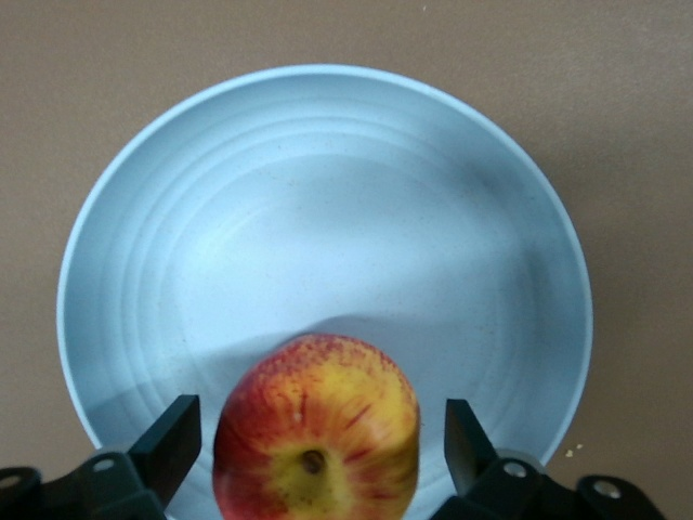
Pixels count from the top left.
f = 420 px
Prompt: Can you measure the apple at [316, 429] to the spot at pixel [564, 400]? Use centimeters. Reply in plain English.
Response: Close to 10.1 centimetres.

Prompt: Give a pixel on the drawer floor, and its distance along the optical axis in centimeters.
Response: This photo doesn't show any drawer floor.

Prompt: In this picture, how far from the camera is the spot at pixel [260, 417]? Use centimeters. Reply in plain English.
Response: Maybe 12.5 centimetres.

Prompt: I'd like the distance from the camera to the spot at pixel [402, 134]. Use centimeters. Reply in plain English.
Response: 15.5 centimetres, roughly.

